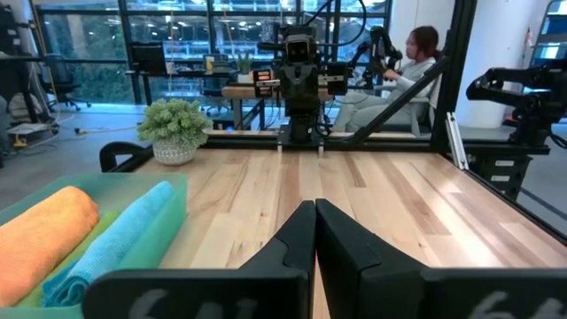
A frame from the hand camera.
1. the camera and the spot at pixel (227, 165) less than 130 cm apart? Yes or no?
Yes
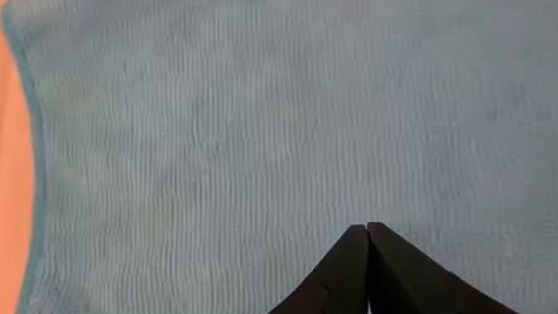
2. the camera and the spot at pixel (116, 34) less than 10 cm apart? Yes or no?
No
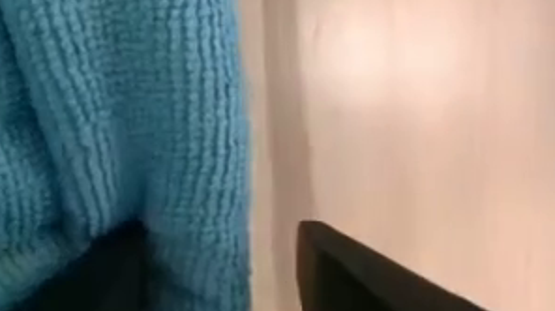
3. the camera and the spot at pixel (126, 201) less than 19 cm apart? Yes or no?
Yes
